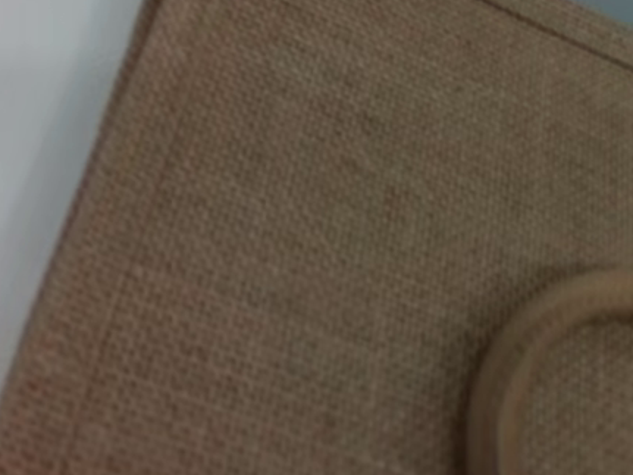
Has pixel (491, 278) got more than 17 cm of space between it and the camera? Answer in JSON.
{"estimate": true}

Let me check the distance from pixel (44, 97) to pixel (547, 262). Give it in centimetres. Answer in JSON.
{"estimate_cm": 20.0}

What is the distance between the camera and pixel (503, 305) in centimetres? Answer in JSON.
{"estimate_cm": 33.4}

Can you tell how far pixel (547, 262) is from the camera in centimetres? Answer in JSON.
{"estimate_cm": 34.9}

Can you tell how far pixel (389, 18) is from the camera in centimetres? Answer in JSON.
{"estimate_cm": 37.1}

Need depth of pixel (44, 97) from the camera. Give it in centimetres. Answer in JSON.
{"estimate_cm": 33.0}

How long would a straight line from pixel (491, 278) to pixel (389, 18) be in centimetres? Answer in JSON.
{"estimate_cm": 11.8}

